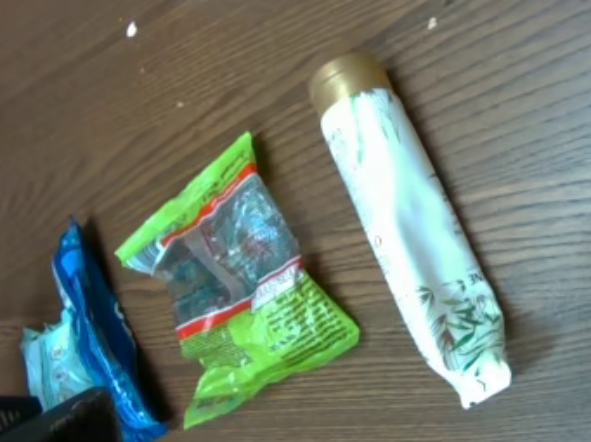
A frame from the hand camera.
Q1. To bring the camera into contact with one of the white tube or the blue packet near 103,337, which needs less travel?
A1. the white tube

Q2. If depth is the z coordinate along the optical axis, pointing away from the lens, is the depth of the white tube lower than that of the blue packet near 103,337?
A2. yes

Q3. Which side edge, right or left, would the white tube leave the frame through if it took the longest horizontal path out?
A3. left

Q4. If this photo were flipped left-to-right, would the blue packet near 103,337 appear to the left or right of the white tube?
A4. right

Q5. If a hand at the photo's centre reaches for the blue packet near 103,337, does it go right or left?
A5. left

